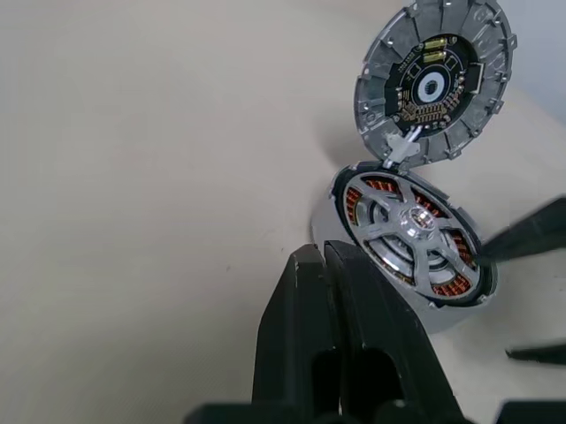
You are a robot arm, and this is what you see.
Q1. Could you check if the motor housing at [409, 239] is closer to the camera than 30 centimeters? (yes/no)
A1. Yes.

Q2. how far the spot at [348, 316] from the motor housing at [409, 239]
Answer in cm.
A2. Somewhere around 11.0 centimeters.

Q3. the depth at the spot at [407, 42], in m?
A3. Depth: 0.169 meters.

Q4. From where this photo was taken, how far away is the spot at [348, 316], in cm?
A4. Close to 6.8 centimeters.

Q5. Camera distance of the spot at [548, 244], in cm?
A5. Roughly 14.2 centimeters from the viewpoint.

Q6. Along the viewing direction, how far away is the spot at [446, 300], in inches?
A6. The camera is 6.0 inches from the spot at [446, 300].

